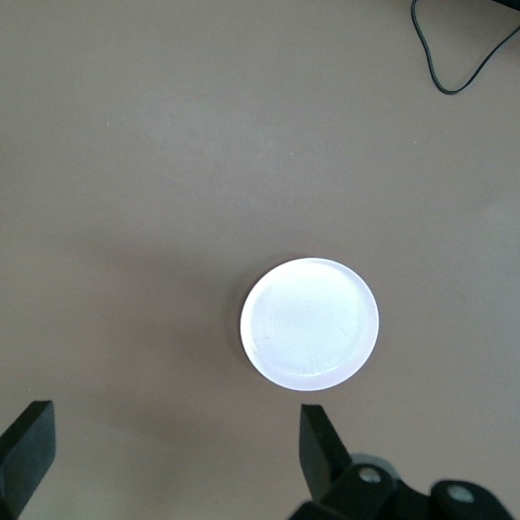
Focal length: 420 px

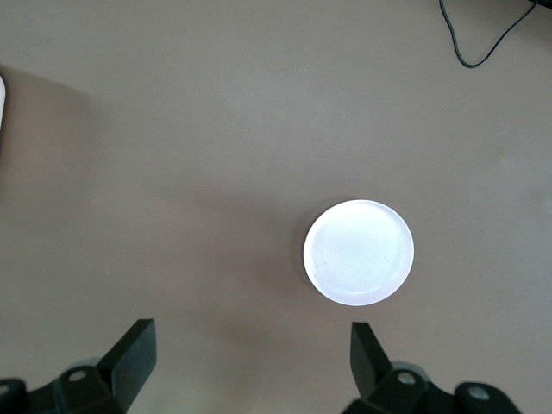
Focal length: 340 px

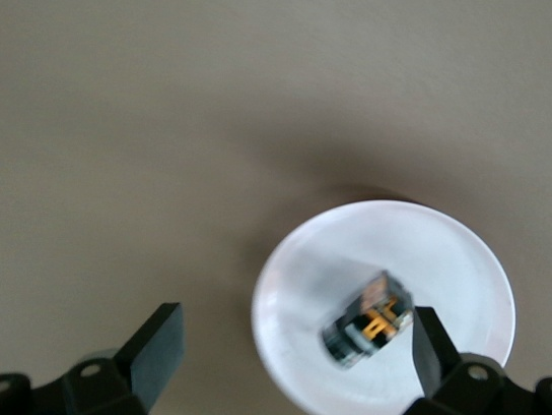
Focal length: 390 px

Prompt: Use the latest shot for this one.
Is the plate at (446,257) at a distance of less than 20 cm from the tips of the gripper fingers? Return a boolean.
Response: True

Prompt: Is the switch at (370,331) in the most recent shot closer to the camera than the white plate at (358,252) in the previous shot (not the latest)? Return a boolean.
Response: True

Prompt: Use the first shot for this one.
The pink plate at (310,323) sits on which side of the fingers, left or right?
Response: right

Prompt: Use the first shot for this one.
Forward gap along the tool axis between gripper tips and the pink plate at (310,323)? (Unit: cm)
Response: 39.8

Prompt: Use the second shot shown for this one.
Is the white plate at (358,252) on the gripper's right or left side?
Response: right

